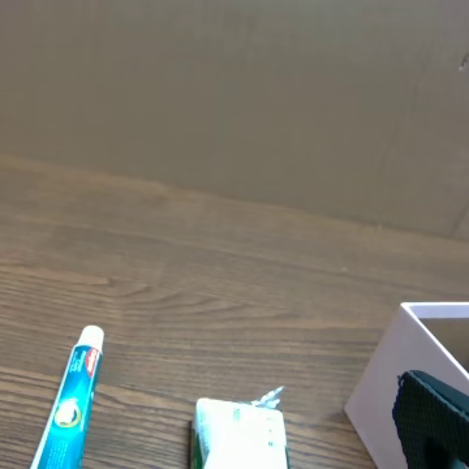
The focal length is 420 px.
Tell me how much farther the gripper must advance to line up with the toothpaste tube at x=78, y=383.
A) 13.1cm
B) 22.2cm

A)

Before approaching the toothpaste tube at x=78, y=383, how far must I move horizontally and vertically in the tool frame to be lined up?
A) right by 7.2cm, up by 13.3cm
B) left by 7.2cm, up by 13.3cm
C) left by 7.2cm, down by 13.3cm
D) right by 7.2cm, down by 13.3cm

C)

